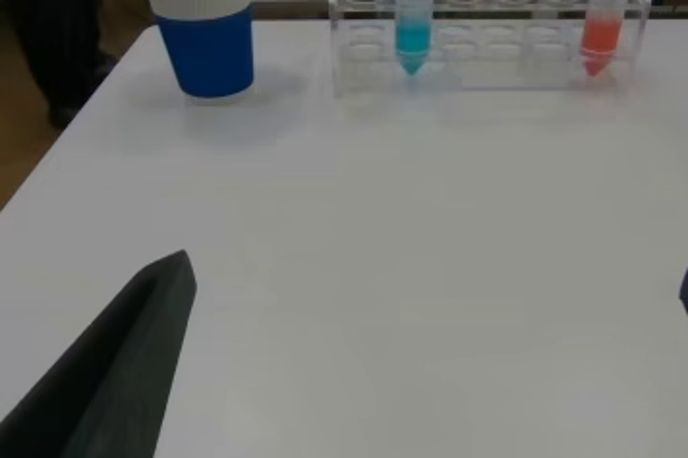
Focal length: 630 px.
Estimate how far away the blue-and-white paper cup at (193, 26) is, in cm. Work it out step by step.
Real size ≈ 6.2 cm
Edges: (160, 28), (249, 25)
Size in pixels = √((249 − 160)² + (28 − 25)²) = 89 px
Depth = focal length × real size / size in pixels = 630 × 6.2 / 89 = 43.9 cm
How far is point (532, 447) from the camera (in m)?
0.259
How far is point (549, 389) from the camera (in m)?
0.281
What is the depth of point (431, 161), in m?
0.422
